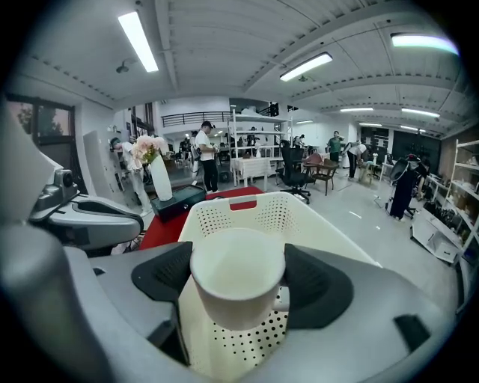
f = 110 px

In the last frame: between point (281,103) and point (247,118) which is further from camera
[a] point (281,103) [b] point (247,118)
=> a
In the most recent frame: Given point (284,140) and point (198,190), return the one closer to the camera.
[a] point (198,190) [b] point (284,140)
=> a
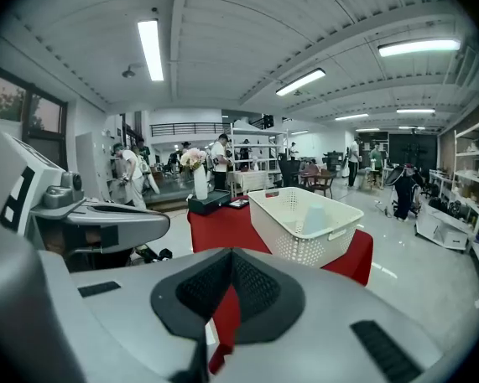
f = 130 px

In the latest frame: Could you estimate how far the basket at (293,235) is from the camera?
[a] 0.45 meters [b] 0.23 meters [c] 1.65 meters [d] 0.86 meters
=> b
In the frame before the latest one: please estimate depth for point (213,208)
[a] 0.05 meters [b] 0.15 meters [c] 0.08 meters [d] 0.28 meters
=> d
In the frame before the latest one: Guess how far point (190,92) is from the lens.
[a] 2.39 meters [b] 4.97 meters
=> a
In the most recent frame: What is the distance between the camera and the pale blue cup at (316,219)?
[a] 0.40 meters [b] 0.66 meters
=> a
